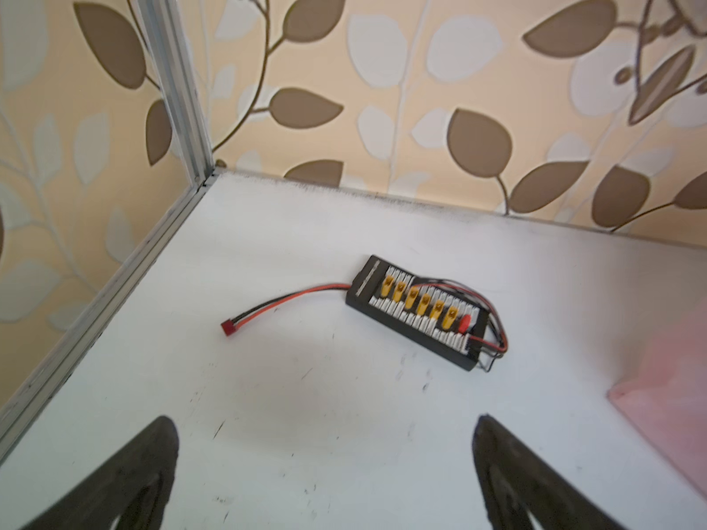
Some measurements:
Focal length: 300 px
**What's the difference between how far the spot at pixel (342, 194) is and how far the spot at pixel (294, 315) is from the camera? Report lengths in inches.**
5.9 in.

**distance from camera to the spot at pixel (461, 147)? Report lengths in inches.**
17.3 in.

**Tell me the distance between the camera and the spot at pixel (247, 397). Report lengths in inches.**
9.9 in.

